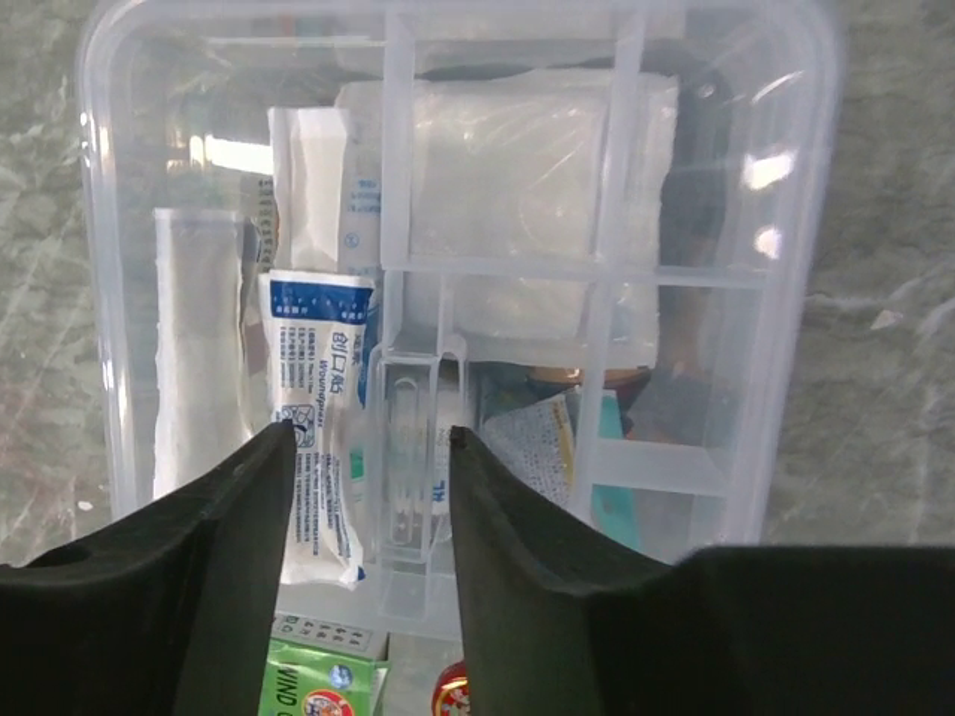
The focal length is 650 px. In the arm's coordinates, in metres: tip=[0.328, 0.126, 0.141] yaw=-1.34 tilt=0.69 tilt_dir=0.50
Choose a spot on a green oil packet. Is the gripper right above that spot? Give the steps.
Green oil packet: pixel (327, 657)
Going straight down, the gripper lands at: (386, 413)
Offset right in the picture ≈ -0.015 m
Offset up in the picture ≈ -0.067 m
Picture right, in the arm's axes = (cos(yaw), sin(yaw)) = (cos(-1.34), sin(-1.34)) = (0.229, -0.973)
Picture up, in the arm's axes = (-sin(yaw), cos(yaw)) = (0.973, 0.229)
Move = offset right × picture right + offset up × picture up = -0.015 × (0.229, -0.973) + (-0.067) × (0.973, 0.229) = (-0.069, -0.001) m
New position = tip + move = (0.328, 0.126) + (-0.069, -0.001) = (0.259, 0.125) m
Length of the move = √((-0.069)² + (-0.001)²) = 0.069 m
Lined up (within 0.02 m)? 0.069 ≥ 0.02, so no
